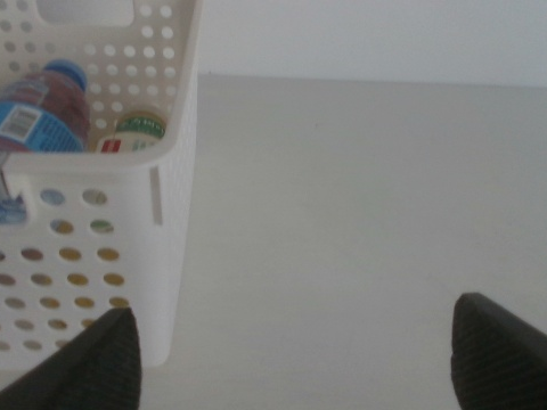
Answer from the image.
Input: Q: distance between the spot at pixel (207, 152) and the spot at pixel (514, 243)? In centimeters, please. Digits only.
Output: 26.1
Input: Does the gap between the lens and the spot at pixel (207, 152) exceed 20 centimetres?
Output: yep
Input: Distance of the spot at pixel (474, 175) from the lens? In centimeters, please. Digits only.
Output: 44.8
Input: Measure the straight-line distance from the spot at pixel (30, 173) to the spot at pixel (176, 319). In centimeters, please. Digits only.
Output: 14.7
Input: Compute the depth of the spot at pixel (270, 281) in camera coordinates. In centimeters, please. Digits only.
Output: 33.0
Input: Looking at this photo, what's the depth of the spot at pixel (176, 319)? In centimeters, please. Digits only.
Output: 30.3
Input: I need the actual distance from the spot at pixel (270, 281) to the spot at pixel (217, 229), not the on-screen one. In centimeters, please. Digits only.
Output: 6.5
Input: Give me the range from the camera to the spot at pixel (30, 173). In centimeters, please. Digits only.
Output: 18.0
